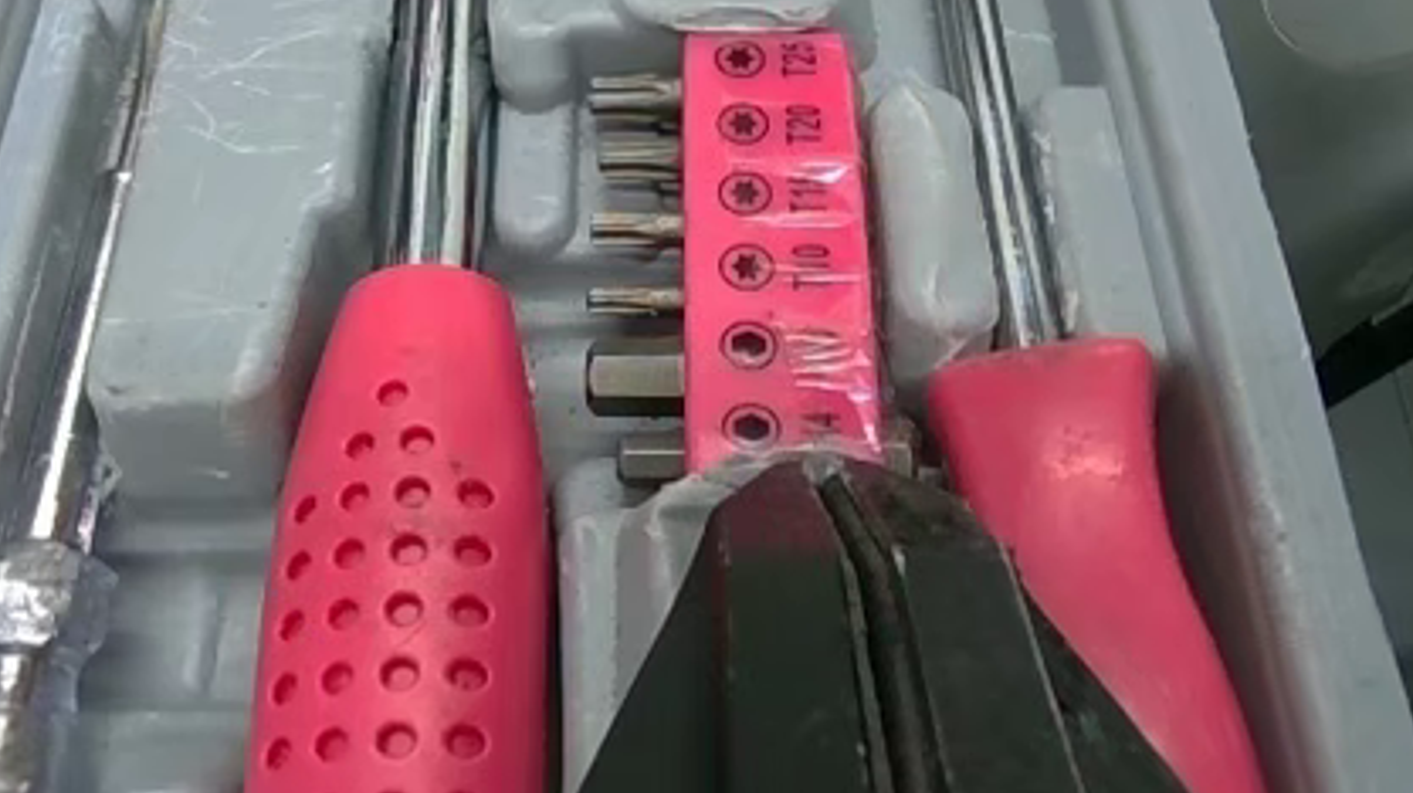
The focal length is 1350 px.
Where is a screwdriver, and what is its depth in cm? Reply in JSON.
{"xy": [1038, 421], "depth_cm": 10.4}
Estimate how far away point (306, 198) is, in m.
0.115
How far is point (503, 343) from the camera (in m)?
0.108
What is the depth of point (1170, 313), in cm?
11.4
